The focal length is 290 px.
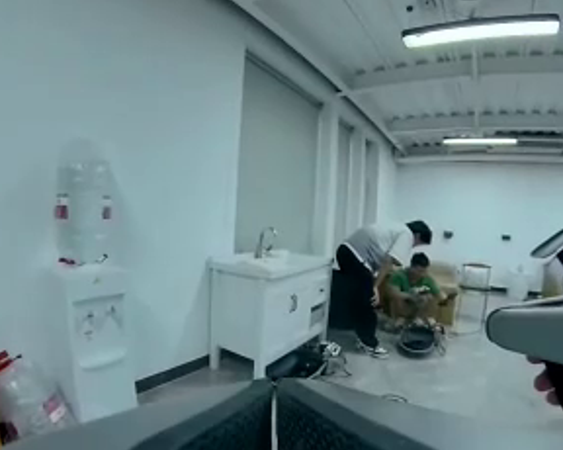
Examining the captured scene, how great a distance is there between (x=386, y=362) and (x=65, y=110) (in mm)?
2849

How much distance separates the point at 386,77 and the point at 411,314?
109.43 inches

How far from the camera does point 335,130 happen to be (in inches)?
144.07

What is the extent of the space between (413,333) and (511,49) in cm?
309.1

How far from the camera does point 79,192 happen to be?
1.127 meters

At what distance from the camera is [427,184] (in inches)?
215.94

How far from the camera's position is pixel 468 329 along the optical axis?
3.085 m

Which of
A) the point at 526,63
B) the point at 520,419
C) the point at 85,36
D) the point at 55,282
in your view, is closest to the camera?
the point at 55,282

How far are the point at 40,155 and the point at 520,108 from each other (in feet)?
17.938

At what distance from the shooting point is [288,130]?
3.055 m

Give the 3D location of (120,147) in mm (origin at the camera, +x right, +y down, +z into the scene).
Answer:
(-887, -435, 1490)

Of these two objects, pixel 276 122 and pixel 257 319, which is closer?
pixel 257 319

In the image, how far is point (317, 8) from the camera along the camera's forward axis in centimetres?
228.5

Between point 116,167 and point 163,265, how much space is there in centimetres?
65.5

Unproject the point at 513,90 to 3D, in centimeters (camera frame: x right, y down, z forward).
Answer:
(301.8, -177.1, 314.0)

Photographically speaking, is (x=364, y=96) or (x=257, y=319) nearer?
(x=257, y=319)

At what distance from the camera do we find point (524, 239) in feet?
15.083

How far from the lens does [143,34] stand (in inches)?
59.90

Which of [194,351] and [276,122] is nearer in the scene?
[194,351]

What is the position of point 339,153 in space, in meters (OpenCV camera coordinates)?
(0.818, -1.017, 4.118)

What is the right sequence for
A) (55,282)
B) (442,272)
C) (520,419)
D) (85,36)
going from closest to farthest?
(55,282), (85,36), (520,419), (442,272)

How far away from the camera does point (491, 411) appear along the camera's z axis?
1517 mm

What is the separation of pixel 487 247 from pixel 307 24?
491.3 cm
